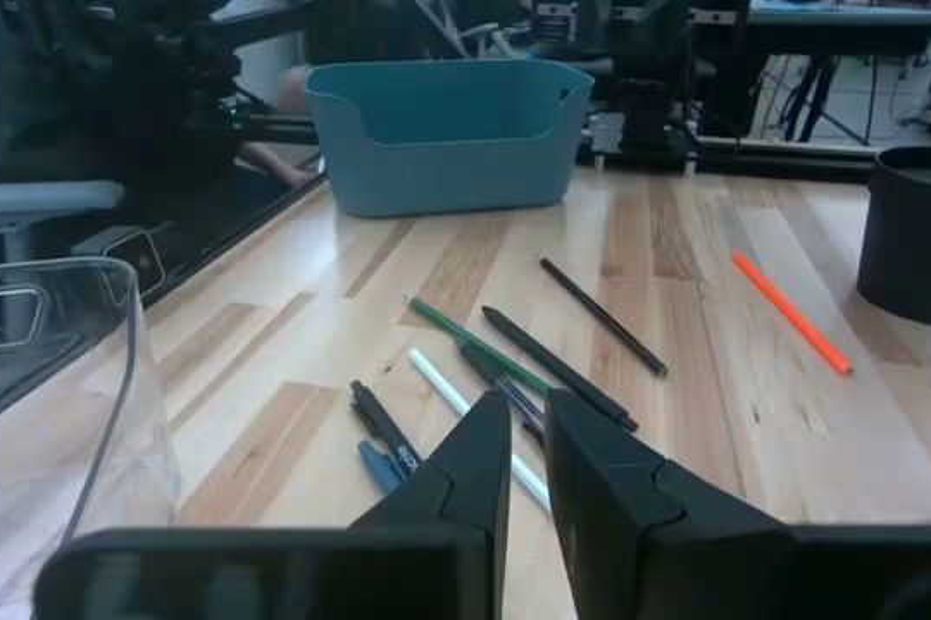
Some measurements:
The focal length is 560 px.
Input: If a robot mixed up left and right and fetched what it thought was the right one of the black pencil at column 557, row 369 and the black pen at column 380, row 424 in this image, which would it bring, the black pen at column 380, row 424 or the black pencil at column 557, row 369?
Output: the black pen
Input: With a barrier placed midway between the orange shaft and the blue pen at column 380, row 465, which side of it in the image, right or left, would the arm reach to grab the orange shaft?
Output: right
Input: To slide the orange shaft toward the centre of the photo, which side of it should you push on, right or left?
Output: right
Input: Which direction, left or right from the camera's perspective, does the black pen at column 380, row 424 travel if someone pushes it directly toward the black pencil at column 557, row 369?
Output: right
